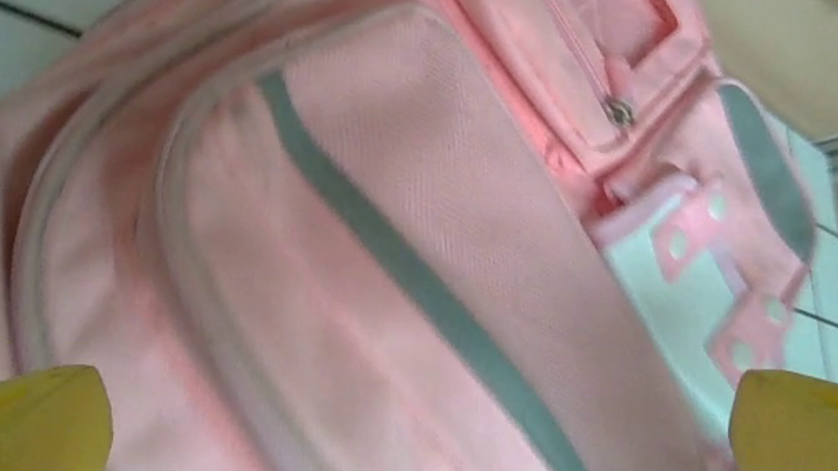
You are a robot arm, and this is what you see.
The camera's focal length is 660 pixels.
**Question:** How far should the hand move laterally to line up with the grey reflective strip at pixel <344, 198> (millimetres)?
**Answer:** 20 to the left

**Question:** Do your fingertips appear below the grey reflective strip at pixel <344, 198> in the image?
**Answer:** yes

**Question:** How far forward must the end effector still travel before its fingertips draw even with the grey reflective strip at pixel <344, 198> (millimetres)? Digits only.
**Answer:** 91

